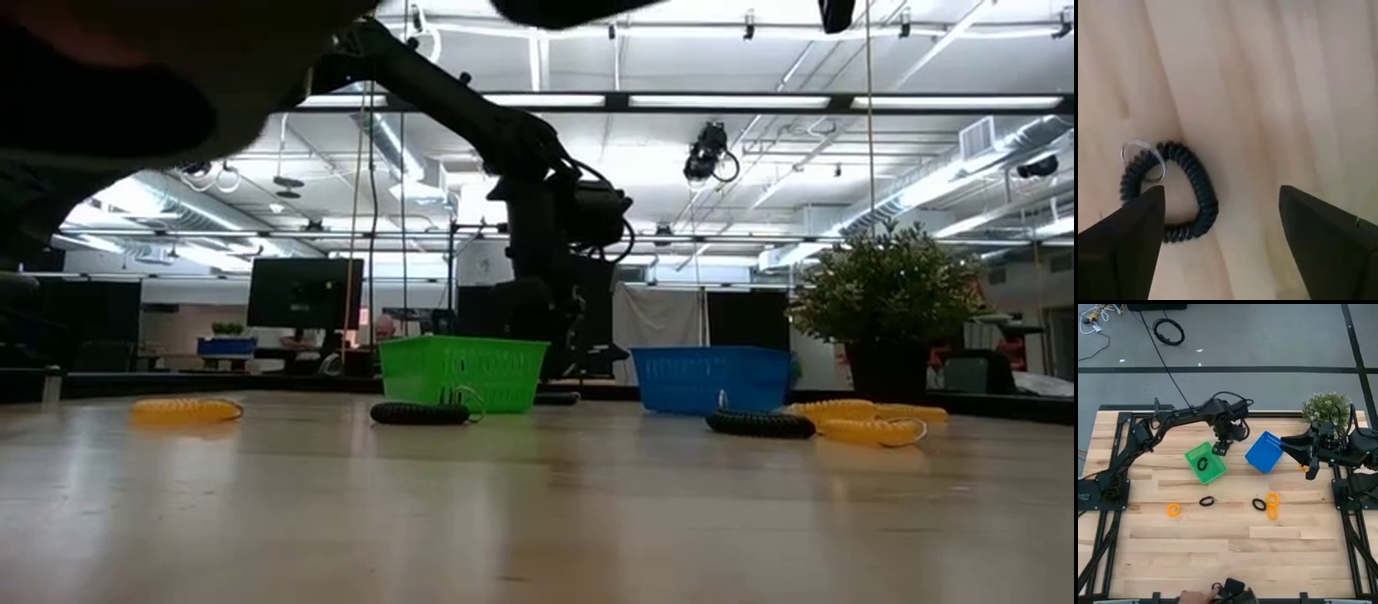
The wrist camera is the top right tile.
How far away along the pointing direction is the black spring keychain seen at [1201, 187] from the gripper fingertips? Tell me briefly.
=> Approximately 1.3 centimetres.
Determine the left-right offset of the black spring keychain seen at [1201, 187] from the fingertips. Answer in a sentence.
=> It's 0.9 centimetres left.
